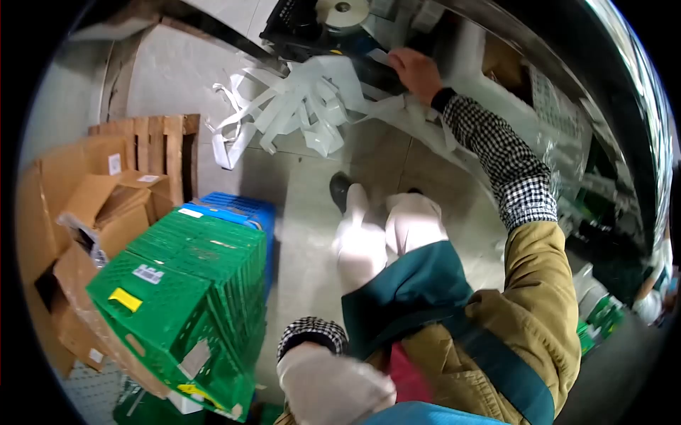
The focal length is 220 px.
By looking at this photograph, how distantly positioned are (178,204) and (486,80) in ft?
3.996

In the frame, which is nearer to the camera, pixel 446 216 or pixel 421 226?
pixel 421 226

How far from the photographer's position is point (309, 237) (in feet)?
3.428

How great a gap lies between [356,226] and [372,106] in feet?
1.545

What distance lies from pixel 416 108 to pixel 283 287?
115.4cm

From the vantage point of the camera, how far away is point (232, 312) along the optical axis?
0.483 metres

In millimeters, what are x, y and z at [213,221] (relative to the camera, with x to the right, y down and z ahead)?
(-467, 21, 632)

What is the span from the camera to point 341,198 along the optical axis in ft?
3.007

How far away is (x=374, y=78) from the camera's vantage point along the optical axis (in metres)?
0.567

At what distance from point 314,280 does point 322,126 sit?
80.5 centimetres

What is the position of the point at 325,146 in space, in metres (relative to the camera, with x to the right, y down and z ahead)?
(-0.096, -0.255, 0.780)

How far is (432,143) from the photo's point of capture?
2.830ft

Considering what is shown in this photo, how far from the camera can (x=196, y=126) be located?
75.8 centimetres

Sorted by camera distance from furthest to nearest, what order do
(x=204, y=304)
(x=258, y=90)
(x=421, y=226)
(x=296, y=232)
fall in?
1. (x=296, y=232)
2. (x=258, y=90)
3. (x=421, y=226)
4. (x=204, y=304)

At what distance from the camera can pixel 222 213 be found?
2.253 feet

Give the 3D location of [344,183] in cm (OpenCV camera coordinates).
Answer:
(-3.3, -13.2, 89.5)

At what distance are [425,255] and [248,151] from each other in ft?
2.666

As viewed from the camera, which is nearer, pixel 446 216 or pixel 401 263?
pixel 401 263

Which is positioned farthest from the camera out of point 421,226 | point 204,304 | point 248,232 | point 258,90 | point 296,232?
point 296,232

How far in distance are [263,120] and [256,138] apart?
3.37 inches

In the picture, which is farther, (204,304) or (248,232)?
(248,232)

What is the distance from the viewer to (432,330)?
243mm

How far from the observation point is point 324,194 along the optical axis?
944mm
